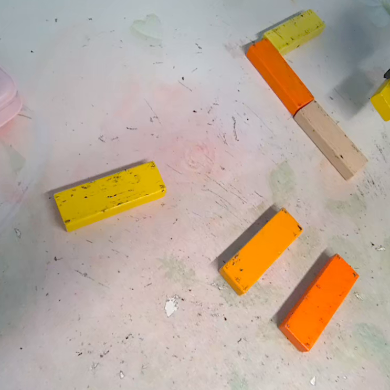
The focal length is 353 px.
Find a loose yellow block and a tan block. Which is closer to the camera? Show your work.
Loose yellow block: pixel (110, 196), depth ≈ 29.7 cm
Tan block: pixel (329, 139), depth ≈ 37.5 cm
Depths: 29.7 < 37.5
Answer: loose yellow block
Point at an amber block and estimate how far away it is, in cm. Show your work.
Pixel: (259, 251)
Edge pixels: (230, 284), (295, 219)
Size in pixels = √((295 − 230)² + (284 − 219)²) = 92 px
Physical size ≈ 8.6 cm
Depth = focal length × physical size / size in pixels = 353 × 8.6 / 92 = 33.0 cm
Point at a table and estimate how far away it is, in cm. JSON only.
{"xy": [101, 39], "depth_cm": 36.3}
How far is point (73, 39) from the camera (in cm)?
35.5
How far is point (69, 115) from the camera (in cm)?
32.6
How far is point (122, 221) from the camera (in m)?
0.306
